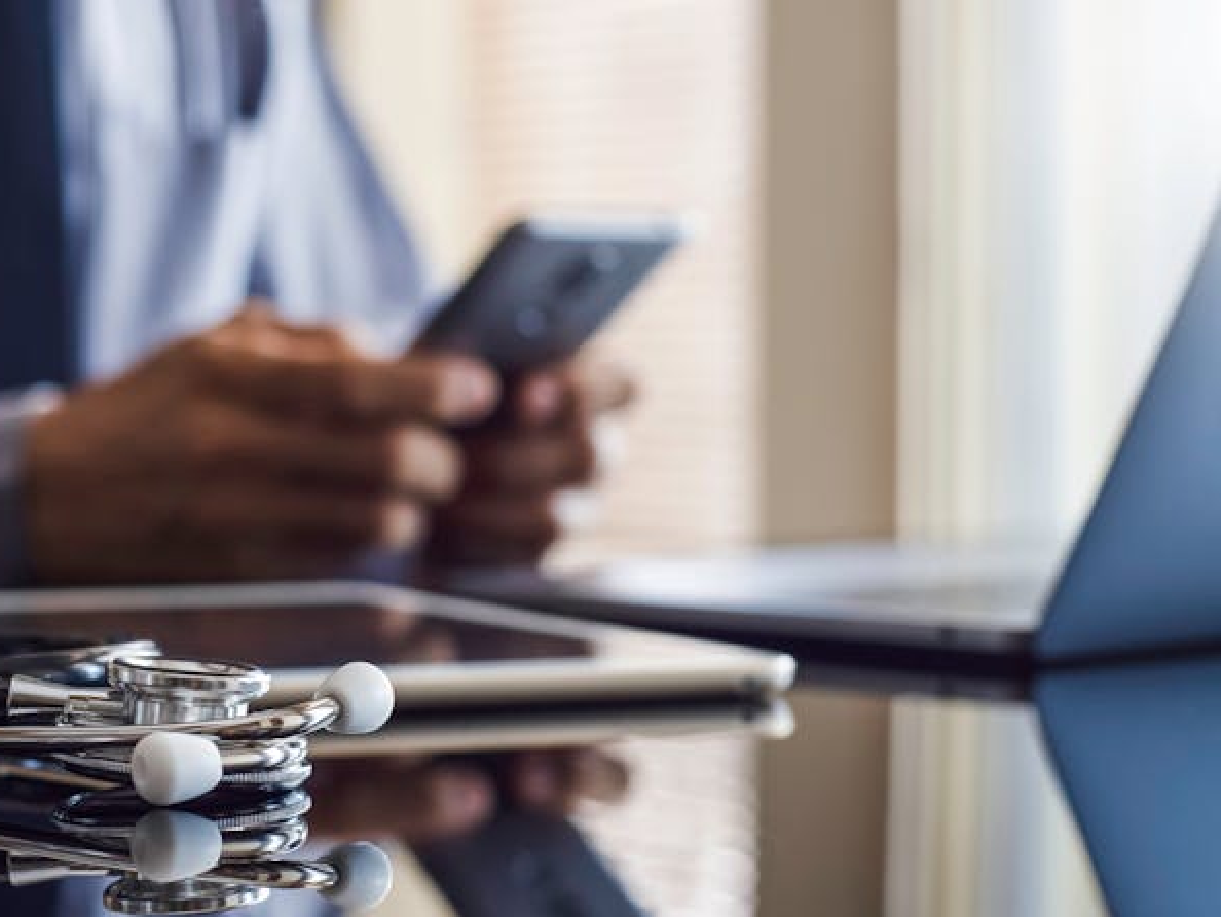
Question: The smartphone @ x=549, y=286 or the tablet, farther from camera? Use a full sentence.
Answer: From the camera's viewpoint, the farther of the smartphone @ x=549, y=286 and the tablet is the smartphone.

